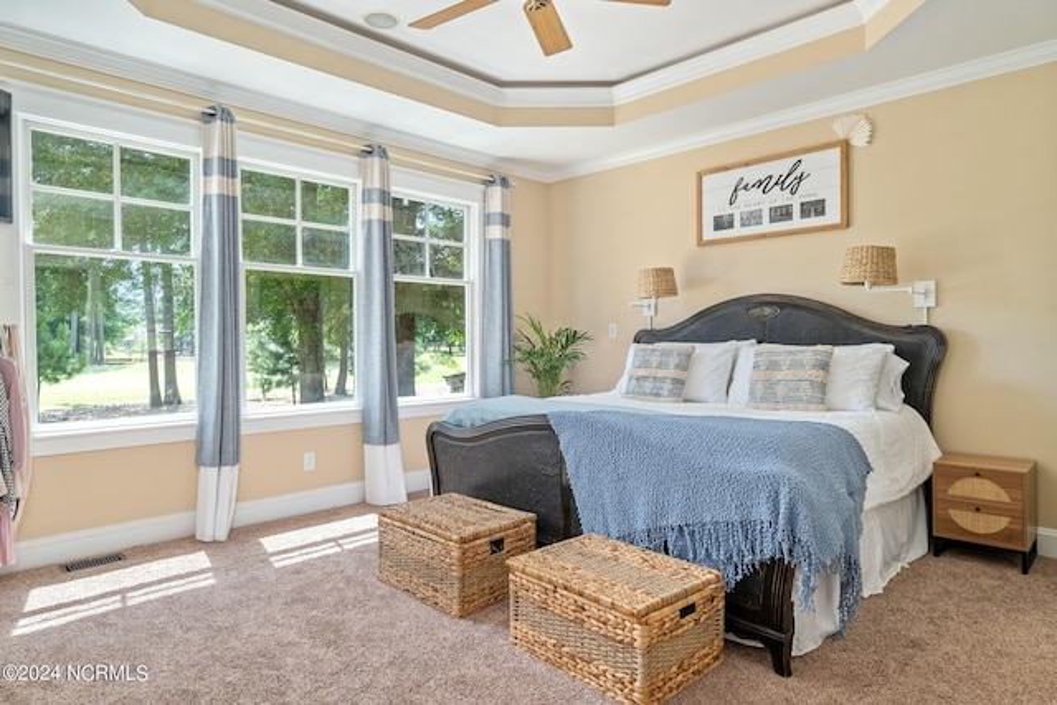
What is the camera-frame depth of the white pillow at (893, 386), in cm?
350.9
